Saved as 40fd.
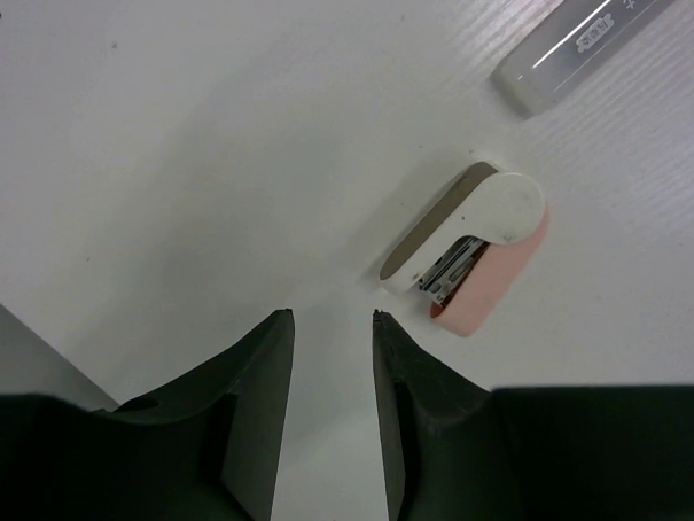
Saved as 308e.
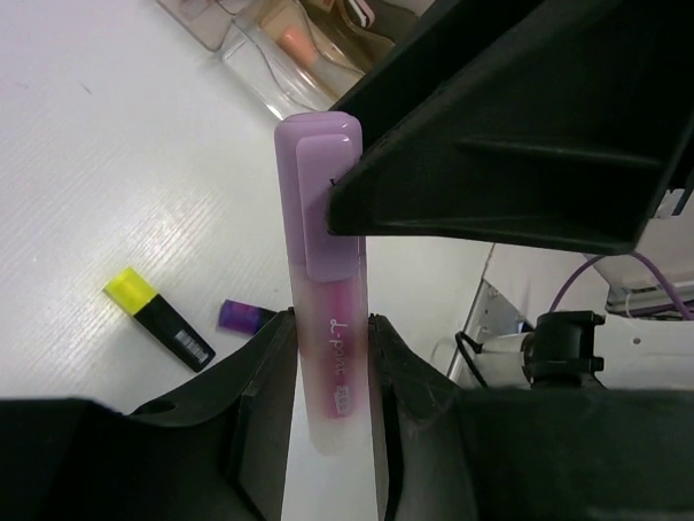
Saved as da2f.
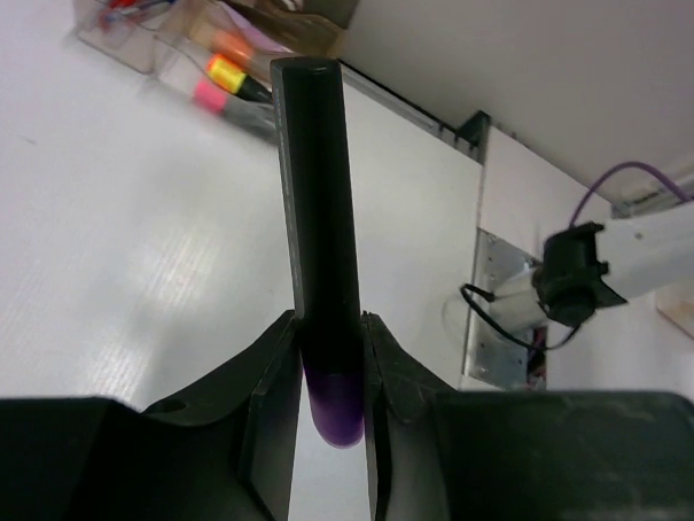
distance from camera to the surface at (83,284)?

36.9 cm.

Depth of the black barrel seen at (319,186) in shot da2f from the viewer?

10.3 cm.

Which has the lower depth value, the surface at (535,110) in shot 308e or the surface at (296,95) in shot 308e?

The surface at (535,110) in shot 308e.

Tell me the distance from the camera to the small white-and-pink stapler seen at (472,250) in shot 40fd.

16.1 cm.

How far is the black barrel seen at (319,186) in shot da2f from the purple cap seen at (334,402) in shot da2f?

6.1 cm.

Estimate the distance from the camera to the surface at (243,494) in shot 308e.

7.4 cm.

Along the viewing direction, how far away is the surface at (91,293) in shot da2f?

36.9 cm.

